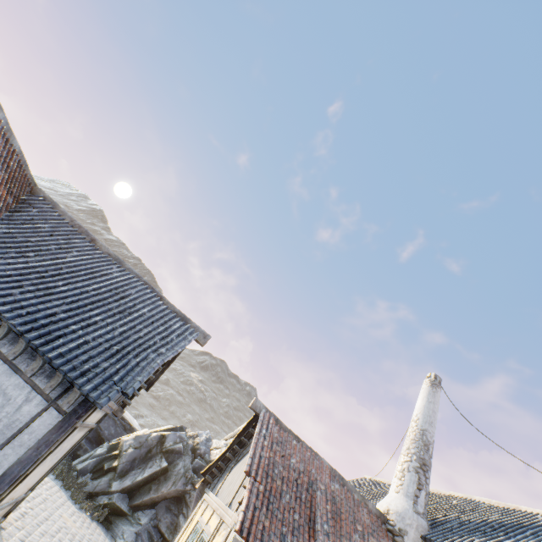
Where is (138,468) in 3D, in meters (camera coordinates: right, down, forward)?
(-6.30, 9.39, 12.88)

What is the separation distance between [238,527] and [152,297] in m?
6.23

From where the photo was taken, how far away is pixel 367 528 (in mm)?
8305

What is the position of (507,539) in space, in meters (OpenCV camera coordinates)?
(6.89, 7.82, 7.88)

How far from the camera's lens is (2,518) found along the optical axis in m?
6.14

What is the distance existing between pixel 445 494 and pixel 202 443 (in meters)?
12.1

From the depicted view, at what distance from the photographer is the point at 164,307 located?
8.66m

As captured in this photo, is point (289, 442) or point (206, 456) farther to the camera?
point (206, 456)

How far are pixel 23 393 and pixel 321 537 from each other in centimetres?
758

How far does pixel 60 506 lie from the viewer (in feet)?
30.8

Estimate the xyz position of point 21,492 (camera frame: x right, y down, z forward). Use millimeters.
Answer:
(-5561, 4938, 6043)

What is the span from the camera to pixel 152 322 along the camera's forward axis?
7.80 m

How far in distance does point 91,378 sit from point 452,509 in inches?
537

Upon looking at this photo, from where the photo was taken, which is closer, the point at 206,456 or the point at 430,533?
the point at 430,533

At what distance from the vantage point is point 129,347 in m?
6.59

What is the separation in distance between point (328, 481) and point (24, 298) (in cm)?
967

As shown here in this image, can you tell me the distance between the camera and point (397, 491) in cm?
968

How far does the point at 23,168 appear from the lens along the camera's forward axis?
27.0 ft

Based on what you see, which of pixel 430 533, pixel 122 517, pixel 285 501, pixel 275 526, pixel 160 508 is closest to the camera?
pixel 275 526

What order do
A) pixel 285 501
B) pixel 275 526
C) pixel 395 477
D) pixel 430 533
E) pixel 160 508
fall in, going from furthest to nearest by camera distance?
1. pixel 160 508
2. pixel 395 477
3. pixel 430 533
4. pixel 285 501
5. pixel 275 526

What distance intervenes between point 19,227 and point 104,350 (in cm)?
444

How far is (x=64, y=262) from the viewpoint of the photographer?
739 centimetres

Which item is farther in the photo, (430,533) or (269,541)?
(430,533)
